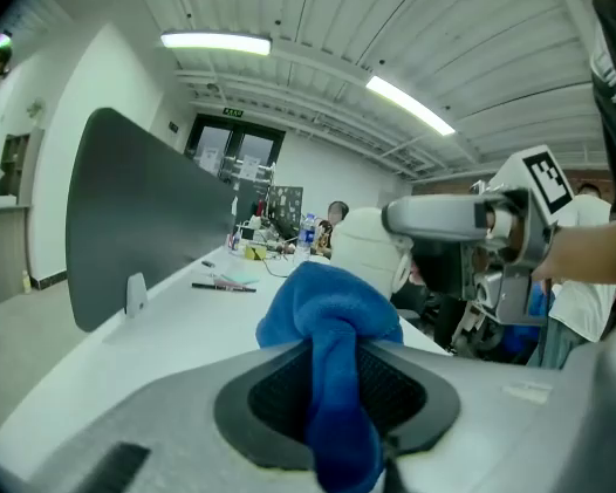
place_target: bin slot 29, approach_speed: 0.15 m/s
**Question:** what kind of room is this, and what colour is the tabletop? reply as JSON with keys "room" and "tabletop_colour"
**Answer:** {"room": "office or workshop", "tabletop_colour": "white"}

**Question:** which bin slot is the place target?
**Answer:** slot 29

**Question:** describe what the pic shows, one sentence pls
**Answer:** A wide-angle wrist or gripper view shows a blue cloth held in front of a long white desk with a dark divider, clutter at the far end, and another gripper-like device with a square marker on the right.

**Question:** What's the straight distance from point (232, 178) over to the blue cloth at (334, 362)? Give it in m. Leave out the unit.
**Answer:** 3.86

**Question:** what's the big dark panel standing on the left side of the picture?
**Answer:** a desk divider screen

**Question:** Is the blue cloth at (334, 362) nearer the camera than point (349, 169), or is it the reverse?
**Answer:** blue cloth at (334, 362)

